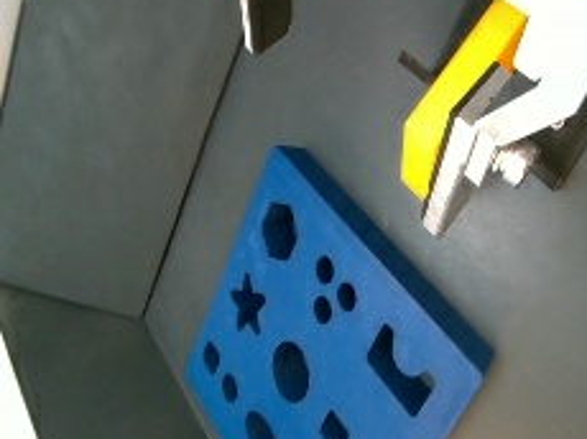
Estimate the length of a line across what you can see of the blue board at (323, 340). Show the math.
Actual size ~ 24.0 cm
Edge pixels: (222, 437), (407, 262)
Size in the image = sqrt((407 - 222)**2 + (437 - 262)**2) = 255 px
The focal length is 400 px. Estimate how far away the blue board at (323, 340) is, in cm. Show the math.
Depth = focal length * actual size / size in the image = 400 * 24.0 / 255 = 37.6 cm
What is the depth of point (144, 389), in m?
0.508
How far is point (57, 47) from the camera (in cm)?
42.7
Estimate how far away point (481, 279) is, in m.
0.324
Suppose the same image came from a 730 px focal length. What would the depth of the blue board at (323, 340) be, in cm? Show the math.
Depth = focal length * actual size / size in the image = 730 * 24.0 / 255 = 68.7 cm
